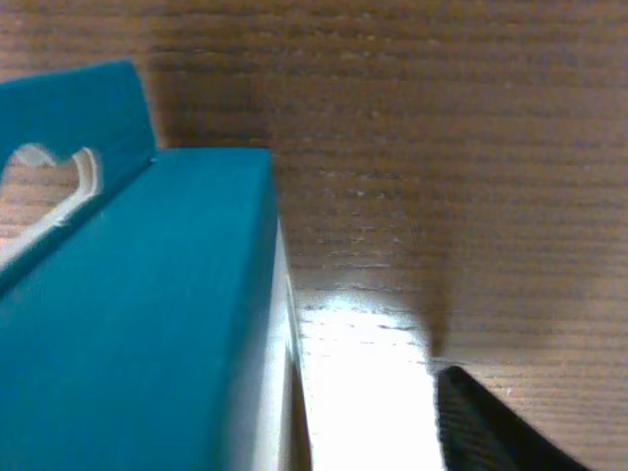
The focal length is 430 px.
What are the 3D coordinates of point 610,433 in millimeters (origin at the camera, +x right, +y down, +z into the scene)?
(79, 53, 112)

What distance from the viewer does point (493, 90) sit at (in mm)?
77

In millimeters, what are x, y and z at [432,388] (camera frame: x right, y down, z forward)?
(22, 29, 80)

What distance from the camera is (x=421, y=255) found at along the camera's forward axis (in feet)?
0.30

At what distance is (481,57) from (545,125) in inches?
0.71

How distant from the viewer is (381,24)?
7.3 cm

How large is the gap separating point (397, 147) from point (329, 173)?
1.4 cm

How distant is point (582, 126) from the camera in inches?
3.11

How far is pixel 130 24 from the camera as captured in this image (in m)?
0.07

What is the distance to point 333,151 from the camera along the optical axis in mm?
82

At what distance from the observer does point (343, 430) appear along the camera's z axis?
0.369ft

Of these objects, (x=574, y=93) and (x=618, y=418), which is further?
(x=618, y=418)

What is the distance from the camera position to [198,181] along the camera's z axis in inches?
2.78

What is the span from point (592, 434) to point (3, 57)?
0.16 metres

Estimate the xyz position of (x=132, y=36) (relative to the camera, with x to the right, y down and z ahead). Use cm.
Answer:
(-3.2, -3.5, 7.5)

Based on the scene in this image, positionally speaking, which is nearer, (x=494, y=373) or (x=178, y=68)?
(x=178, y=68)

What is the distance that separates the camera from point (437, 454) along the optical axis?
3.20 inches

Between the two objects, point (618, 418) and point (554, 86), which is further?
point (618, 418)

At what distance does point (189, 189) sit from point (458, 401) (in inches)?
2.27

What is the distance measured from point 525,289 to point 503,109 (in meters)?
0.04

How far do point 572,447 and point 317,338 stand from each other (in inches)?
3.07
